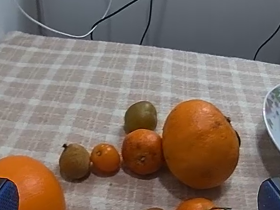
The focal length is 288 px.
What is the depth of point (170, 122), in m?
0.221
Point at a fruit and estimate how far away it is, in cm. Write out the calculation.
Pixel: (144, 151)
Edge pixels: (139, 128), (144, 177)
Size in the image = √((144 − 139)² + (177 − 128)²) = 49 px
Physical size ≈ 4.2 cm
Distance = focal length × physical size / size in the image = 288 × 4.2 / 49 = 24.7 cm
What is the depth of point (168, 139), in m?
0.217
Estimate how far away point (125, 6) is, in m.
0.563
